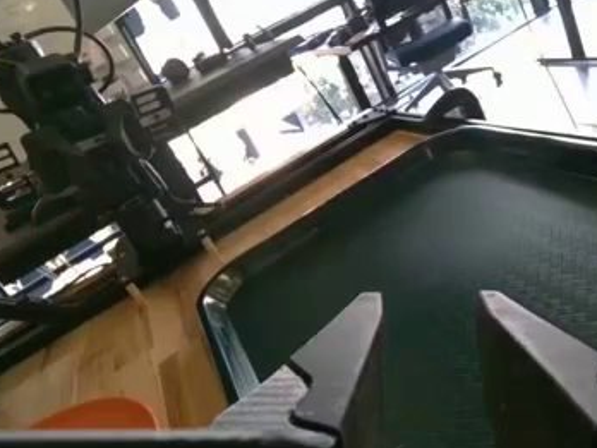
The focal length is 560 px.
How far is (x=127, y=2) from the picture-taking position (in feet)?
3.664

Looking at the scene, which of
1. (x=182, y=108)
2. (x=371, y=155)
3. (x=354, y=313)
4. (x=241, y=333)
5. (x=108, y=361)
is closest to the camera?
(x=354, y=313)

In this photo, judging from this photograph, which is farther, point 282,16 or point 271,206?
point 282,16

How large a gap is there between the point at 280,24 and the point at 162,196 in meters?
2.928

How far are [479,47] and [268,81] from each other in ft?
9.296

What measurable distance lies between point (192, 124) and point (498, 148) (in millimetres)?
777

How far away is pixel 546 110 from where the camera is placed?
9.050 ft

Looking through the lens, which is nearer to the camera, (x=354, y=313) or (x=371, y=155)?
(x=354, y=313)

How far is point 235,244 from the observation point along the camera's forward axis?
0.724m

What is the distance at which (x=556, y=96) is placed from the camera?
2.853 meters

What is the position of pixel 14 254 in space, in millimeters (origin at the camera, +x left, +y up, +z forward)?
(441, -49, 954)

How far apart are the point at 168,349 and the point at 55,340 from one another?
24.5 cm

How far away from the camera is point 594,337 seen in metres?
0.305

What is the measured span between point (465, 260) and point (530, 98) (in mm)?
2907

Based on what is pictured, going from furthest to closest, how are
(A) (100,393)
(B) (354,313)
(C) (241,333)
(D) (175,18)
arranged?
(D) (175,18) → (A) (100,393) → (C) (241,333) → (B) (354,313)

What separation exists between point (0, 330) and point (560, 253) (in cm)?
73.4

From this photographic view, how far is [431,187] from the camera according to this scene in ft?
1.914

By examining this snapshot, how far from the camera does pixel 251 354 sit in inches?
18.68

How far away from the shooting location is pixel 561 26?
3450 millimetres

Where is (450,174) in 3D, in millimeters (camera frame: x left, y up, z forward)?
(-165, 54, 591)

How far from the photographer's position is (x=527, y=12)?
3.641 metres

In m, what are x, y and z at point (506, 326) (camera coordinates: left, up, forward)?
(-0.032, -0.016, 0.083)

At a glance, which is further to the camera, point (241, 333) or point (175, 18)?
point (175, 18)
